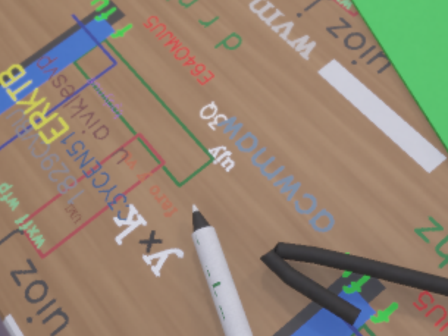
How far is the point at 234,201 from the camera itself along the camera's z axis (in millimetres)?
235

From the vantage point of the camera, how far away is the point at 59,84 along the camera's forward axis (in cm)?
26.6

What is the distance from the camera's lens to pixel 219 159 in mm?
243

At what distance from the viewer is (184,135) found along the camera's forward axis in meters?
0.249

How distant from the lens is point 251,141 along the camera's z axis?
0.244 metres

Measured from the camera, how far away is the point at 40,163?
252mm

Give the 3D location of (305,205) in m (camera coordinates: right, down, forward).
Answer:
(0.030, 0.014, 0.231)

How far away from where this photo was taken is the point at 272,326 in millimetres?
216

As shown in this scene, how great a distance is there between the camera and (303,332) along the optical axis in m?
0.214

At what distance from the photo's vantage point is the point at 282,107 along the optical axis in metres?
0.248
